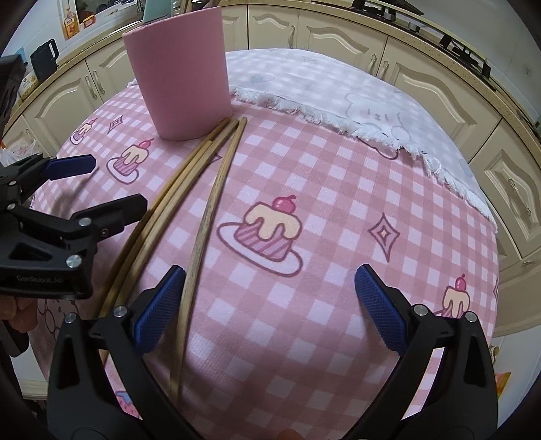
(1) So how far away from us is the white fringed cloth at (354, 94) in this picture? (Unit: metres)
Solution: 0.213 metres or so.
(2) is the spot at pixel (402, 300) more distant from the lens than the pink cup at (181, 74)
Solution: No.
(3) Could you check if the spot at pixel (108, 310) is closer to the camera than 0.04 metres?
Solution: No.
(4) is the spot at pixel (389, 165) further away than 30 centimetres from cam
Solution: No.
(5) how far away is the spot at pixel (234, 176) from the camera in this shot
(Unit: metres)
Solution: Close to 0.147 metres.
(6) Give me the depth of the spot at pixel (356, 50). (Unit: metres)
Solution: It's roughly 0.513 metres from the lens.
